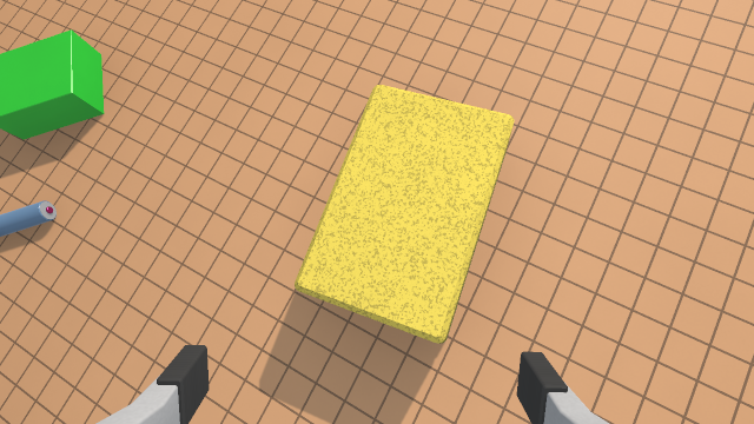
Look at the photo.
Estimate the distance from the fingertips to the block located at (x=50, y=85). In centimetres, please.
22.5
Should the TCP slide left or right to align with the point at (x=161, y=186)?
left
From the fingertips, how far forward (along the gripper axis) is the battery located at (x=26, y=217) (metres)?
0.114
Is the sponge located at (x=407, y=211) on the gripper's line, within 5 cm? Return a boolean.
True
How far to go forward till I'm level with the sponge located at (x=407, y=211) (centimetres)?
5.9
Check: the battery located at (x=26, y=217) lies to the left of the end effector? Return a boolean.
True
